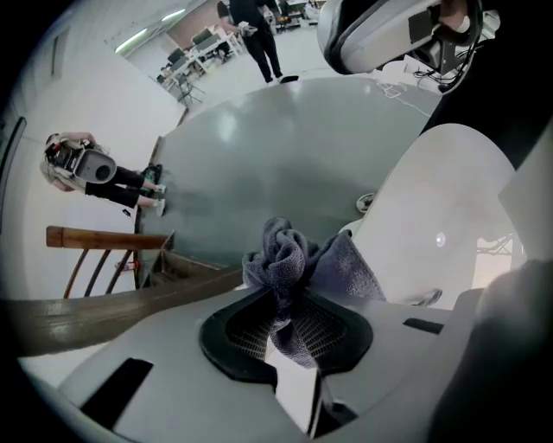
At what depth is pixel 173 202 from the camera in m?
1.333

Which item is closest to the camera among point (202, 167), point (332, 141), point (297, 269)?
point (297, 269)

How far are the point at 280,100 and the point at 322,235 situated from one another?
1.407 meters

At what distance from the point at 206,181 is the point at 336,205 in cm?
123.1

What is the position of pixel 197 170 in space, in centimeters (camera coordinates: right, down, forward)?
(-93.5, -56.8, 127.1)

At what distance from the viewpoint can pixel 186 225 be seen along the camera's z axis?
3.951ft

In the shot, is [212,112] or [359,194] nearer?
[359,194]

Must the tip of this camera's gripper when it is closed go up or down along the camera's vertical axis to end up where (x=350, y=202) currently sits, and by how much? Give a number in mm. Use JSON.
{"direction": "up", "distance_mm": 170}

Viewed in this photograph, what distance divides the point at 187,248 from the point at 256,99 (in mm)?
1822

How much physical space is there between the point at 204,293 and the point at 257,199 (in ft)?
2.735

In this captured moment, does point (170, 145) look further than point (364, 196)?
Yes

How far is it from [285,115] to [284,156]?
47.9 centimetres

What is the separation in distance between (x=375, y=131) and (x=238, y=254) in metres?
1.475

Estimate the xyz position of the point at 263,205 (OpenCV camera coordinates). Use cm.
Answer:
(-13.5, -11.5, 98.3)

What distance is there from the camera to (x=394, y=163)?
71.9 centimetres

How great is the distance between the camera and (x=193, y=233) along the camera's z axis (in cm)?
115.7

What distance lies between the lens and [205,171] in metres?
1.229

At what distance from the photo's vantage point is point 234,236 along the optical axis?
1022 mm

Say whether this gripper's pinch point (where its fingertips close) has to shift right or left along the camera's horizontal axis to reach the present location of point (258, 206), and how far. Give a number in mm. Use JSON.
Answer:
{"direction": "left", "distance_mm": 177}

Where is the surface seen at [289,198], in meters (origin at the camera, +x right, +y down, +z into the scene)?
(0.059, -0.158, 0.929)

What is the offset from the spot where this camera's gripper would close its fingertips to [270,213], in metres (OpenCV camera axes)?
(-0.081, -0.107, 0.846)

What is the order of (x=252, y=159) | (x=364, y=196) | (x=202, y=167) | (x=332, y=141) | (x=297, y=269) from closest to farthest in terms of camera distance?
1. (x=297, y=269)
2. (x=364, y=196)
3. (x=332, y=141)
4. (x=252, y=159)
5. (x=202, y=167)

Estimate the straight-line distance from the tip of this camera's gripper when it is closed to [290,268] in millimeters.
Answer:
19

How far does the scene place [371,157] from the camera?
77.8 cm

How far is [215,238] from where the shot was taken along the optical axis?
1073mm

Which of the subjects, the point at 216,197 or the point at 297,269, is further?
the point at 216,197

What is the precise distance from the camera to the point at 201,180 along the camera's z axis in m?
1.224
